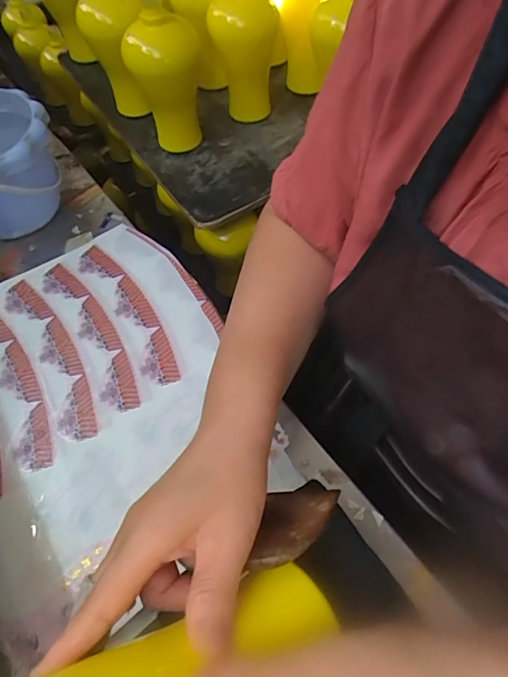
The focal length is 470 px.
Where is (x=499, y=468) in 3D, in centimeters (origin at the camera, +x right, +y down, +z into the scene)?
(13.5, 7.1, 25.8)

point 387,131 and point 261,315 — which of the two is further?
point 261,315

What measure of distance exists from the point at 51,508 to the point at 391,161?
36.8cm

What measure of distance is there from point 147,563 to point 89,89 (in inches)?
36.42

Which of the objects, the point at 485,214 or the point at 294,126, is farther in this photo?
the point at 294,126

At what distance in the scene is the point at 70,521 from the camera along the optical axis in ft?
1.27

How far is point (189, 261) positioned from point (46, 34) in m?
0.80

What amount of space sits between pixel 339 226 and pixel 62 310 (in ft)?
1.05

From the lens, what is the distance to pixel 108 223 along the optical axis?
0.56 m

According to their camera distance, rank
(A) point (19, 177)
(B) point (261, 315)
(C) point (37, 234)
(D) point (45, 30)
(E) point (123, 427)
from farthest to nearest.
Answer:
(D) point (45, 30) > (C) point (37, 234) > (A) point (19, 177) > (E) point (123, 427) > (B) point (261, 315)

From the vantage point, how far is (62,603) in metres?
0.36

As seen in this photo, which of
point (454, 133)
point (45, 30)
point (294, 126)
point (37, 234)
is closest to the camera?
point (454, 133)

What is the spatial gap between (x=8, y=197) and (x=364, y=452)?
43.4 centimetres

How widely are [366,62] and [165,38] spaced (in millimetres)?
472

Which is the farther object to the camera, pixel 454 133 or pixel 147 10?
pixel 147 10

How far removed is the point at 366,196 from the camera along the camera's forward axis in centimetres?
27.1

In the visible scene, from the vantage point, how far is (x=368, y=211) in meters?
0.27

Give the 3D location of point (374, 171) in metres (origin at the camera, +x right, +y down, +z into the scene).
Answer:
(0.068, -0.094, 0.261)

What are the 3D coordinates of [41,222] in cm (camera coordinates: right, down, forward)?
(-25.7, -14.1, 56.7)

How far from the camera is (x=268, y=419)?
0.920 feet

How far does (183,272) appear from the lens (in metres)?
0.52

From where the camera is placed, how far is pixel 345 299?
12.43 inches

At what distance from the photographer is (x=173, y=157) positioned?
73.5 centimetres
